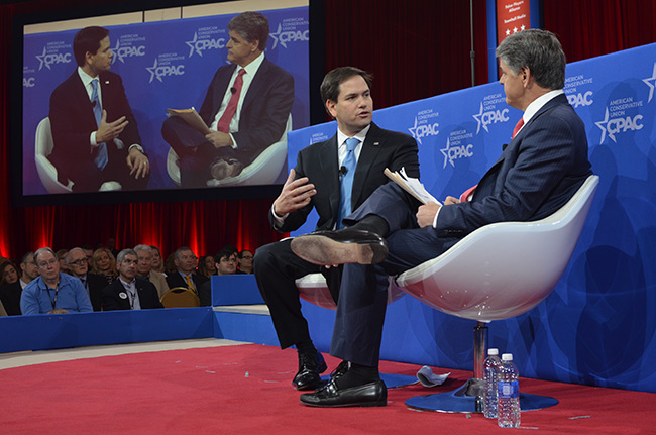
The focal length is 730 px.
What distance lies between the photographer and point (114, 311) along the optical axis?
451 centimetres

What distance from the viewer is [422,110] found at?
123 inches

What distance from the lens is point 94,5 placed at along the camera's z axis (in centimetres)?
859

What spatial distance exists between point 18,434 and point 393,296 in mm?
1120

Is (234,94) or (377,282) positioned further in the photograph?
(234,94)

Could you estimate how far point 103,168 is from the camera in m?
8.17

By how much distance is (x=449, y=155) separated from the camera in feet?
9.75

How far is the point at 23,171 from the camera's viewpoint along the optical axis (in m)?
8.42

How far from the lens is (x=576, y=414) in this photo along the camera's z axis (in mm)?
1884

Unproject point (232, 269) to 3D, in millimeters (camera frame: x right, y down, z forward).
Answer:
(-900, 495, 6906)

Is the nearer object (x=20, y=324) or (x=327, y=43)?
(x=20, y=324)

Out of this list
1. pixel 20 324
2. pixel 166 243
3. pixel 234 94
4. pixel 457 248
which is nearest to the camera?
pixel 457 248

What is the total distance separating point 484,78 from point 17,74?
17.6 feet

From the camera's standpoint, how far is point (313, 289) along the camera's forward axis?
247 centimetres

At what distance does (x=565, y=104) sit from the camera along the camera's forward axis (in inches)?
77.5

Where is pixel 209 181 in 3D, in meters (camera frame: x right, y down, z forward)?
(-1.27, -0.39, 7.87)

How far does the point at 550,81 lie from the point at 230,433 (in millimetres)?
1255

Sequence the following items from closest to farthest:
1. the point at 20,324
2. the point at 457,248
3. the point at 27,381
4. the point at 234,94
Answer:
the point at 457,248 < the point at 27,381 < the point at 20,324 < the point at 234,94

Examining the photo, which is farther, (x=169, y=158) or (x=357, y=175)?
(x=169, y=158)

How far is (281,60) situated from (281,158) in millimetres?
1081

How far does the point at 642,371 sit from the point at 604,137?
29.5 inches

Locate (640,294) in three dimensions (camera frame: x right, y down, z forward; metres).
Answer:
(0.97, 0.24, 2.27)

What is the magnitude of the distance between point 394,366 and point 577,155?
58.3 inches
